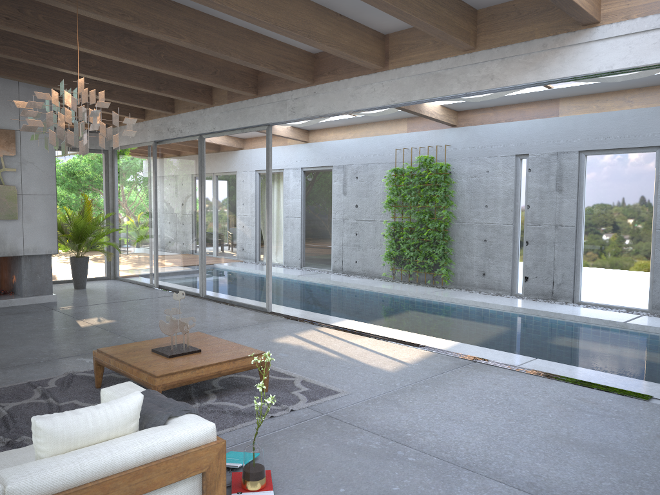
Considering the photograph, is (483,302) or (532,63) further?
(483,302)

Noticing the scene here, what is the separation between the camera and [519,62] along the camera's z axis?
534cm

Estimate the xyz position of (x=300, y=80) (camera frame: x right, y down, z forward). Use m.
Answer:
(-0.38, -2.10, 7.18)

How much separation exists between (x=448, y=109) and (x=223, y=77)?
466 cm

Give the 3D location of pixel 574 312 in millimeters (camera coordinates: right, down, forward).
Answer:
(3681, 975, 8601)

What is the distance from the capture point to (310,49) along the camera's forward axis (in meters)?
7.14

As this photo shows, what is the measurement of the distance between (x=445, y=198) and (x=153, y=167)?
5.50m

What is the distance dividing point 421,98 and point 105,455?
4.86m

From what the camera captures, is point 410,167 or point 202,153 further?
point 410,167

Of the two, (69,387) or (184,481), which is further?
(69,387)

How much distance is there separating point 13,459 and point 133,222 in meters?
8.90

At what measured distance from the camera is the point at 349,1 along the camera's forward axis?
221 inches

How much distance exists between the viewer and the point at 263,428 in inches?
160

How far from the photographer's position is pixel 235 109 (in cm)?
856

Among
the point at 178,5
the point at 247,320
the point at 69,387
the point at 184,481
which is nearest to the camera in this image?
the point at 184,481

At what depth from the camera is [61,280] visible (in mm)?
11335

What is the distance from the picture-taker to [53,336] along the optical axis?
22.3 feet

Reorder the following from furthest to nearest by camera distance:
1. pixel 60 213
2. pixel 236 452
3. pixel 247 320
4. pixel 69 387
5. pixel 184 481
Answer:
pixel 60 213 → pixel 247 320 → pixel 69 387 → pixel 236 452 → pixel 184 481

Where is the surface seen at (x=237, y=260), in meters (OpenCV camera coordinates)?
(-1.45, 0.21, 8.97)

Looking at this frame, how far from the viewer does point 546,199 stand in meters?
9.60

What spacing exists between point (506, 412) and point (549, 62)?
309 cm

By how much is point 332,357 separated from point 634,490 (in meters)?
3.25

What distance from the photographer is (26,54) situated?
7.08 m
